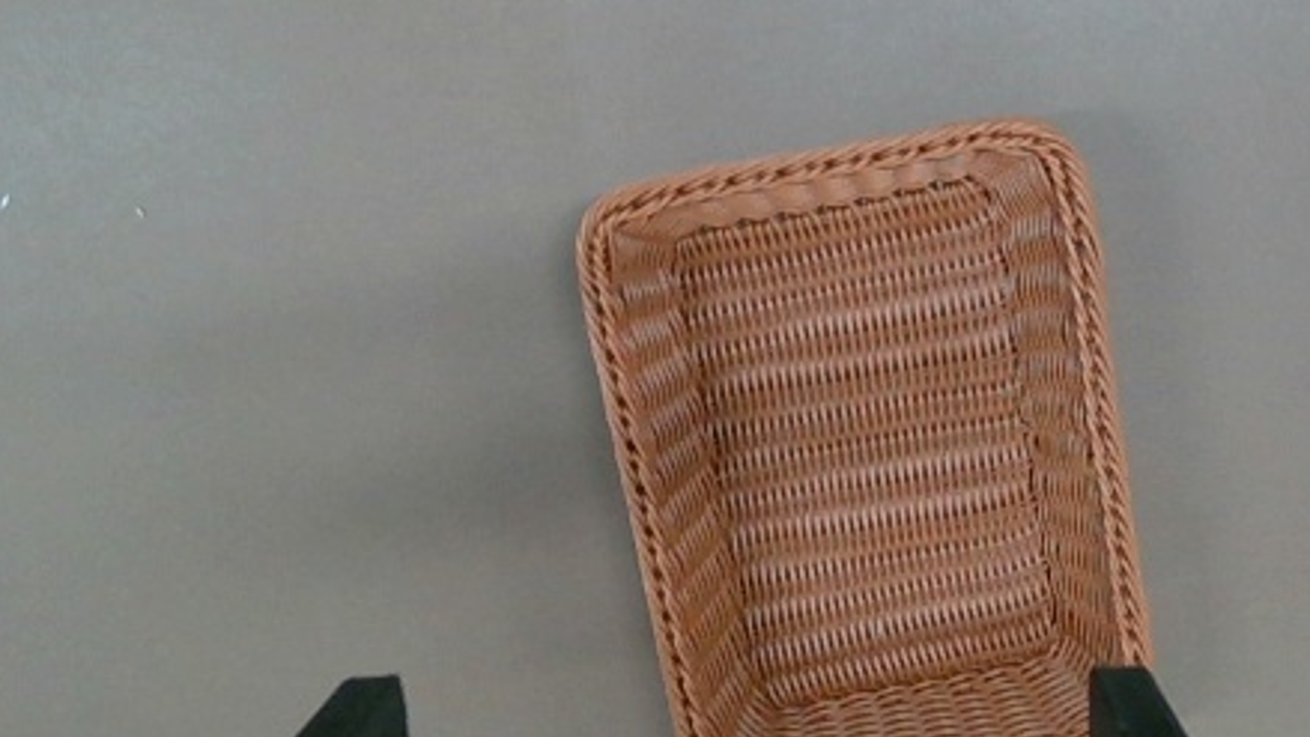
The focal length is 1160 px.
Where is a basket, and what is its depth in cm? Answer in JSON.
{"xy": [851, 338], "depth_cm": 61.0}
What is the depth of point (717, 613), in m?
0.617
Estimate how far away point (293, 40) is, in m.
0.591
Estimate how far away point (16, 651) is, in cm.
65.1
